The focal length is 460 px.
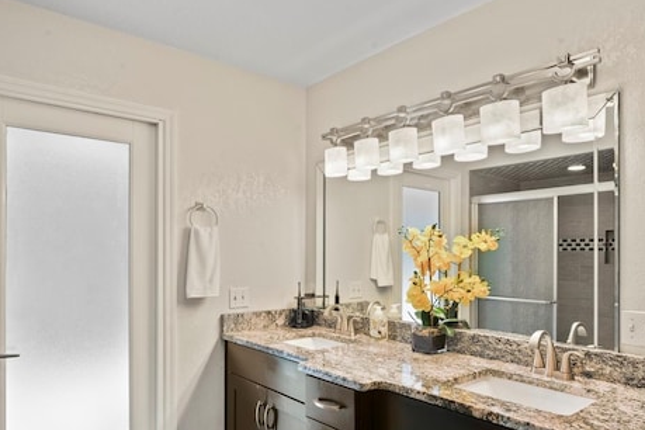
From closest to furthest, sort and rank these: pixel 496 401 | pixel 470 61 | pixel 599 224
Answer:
pixel 496 401 → pixel 599 224 → pixel 470 61

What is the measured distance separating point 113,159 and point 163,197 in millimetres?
286

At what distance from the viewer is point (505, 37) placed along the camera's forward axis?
193 centimetres

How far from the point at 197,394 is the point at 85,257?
903 millimetres

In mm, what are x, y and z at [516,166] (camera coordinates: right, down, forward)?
(807, -201, 1879)

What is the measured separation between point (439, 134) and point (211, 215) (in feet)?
4.30

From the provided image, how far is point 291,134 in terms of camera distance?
2996 mm

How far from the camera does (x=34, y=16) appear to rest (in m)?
2.22

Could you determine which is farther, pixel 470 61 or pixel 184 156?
pixel 184 156

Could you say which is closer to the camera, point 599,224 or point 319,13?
point 599,224

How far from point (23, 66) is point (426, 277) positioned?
6.47ft

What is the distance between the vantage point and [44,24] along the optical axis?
2.24 m

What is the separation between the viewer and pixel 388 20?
219 centimetres

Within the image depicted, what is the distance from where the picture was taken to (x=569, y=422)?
3.68ft

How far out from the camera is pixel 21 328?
6.99 ft

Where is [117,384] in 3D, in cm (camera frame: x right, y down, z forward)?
(-100, 84, 234)

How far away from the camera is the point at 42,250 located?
220 cm

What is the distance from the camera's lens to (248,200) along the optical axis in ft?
9.09

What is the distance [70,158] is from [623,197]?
7.65 feet

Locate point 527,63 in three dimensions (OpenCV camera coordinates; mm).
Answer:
(825, -604, 1838)

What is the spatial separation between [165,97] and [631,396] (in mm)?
2434

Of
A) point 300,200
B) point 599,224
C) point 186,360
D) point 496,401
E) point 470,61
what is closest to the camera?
point 496,401

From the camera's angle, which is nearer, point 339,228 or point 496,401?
point 496,401
